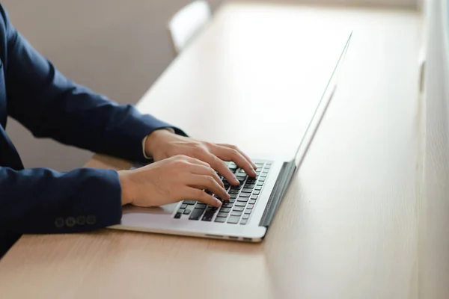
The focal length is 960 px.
Q1. Out of the laptop screen @ (320, 108) and the silver laptop @ (245, 196), which is closer in? Use a full sentence.
A1. Out of the laptop screen @ (320, 108) and the silver laptop @ (245, 196), closest to the camera is the silver laptop.

Q2. How far off is the laptop keyboard @ (236, 201) from whoever took this picture? Use a full sentence.
A2. The z-distance from the camera to the laptop keyboard @ (236, 201) is 1.49 m.

Q3. Estimate, in the real 3D scene, the distance from point (406, 251) to the laptop screen @ (320, 108). Use a full sentence.
A3. Point (406, 251) and the laptop screen @ (320, 108) are 0.50 m apart.

